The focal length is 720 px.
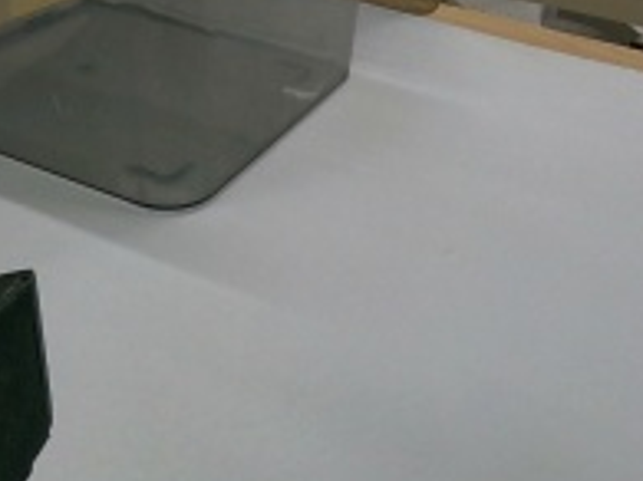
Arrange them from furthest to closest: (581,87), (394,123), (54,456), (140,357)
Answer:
(581,87), (394,123), (140,357), (54,456)

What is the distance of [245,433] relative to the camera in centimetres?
19.0

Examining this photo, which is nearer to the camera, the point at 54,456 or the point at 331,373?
the point at 54,456

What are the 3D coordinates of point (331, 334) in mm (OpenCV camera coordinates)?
(3, 29, 222)

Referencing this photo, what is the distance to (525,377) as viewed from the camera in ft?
0.71

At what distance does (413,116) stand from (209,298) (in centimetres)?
16.0

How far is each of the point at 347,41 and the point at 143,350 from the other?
0.20m

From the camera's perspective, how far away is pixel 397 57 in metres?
0.40

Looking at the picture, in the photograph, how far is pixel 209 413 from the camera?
19.4 centimetres

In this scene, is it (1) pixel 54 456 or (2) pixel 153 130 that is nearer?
(1) pixel 54 456

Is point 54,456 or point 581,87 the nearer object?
point 54,456

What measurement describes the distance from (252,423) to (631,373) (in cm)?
11.8

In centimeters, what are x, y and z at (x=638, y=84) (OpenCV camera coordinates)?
(17.4, -8.6, 39.7)

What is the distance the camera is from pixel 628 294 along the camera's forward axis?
0.826 feet

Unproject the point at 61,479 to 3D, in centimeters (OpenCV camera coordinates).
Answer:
(-6.4, 5.9, 17.3)

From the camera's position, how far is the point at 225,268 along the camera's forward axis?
243 millimetres

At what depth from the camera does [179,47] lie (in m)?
0.23

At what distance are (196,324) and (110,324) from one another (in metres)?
0.03

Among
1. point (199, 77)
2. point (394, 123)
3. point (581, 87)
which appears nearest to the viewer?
point (199, 77)

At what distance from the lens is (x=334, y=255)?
255mm

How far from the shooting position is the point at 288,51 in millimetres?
290

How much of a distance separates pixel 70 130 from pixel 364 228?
0.11 m

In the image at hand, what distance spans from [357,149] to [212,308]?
118 mm
